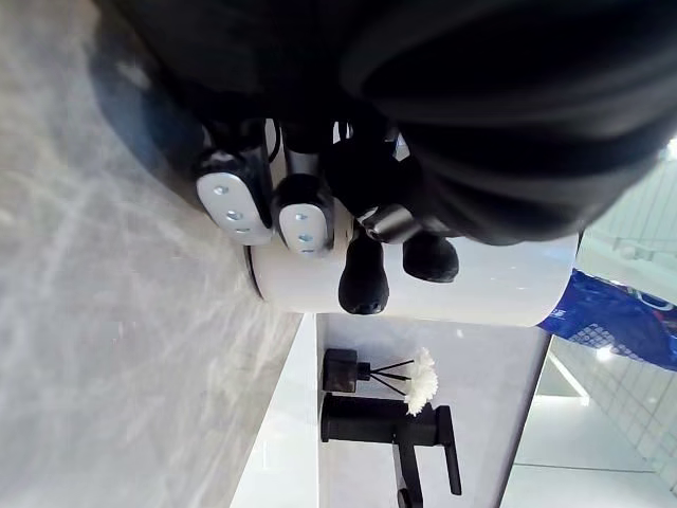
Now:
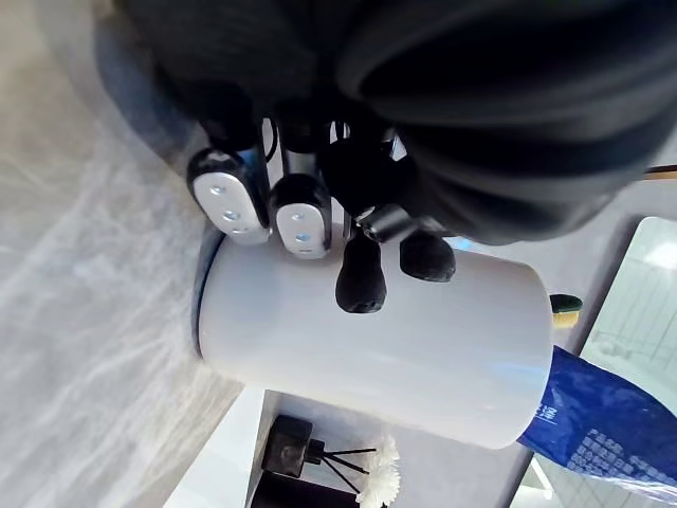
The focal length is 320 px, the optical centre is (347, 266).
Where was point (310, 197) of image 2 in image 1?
on the gripper
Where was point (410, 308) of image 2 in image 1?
hidden
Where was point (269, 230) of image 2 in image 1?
on the gripper
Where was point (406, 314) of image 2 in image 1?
hidden
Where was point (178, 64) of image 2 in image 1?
on the gripper
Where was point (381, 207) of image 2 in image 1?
on the gripper
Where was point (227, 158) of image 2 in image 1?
on the gripper
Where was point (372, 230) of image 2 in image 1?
on the gripper
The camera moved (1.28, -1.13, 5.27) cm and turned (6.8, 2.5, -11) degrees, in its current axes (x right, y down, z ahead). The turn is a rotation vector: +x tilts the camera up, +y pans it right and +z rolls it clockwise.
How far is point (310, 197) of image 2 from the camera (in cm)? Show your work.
Same point in image 1: it moves with the camera, so can't triangulate
Depth ≈ 8.7 cm
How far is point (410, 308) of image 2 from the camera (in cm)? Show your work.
Same point in image 1: hidden, so can't triangulate
Depth ≈ 12.8 cm
